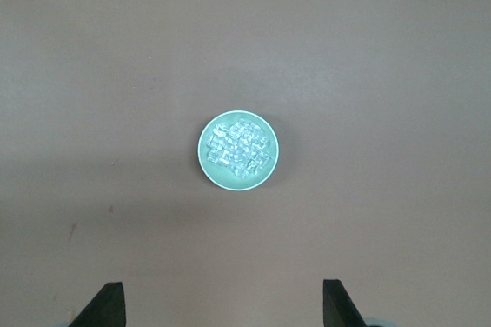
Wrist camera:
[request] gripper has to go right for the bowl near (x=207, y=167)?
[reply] no
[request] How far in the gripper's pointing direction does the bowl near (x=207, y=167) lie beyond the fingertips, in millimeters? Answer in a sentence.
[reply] Depth-wise, along the approach, the bowl near (x=207, y=167) lies in front of the fingers by 417 mm.
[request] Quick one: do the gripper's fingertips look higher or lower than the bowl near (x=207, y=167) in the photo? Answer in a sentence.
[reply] The gripper's fingertips are lower in the photo.
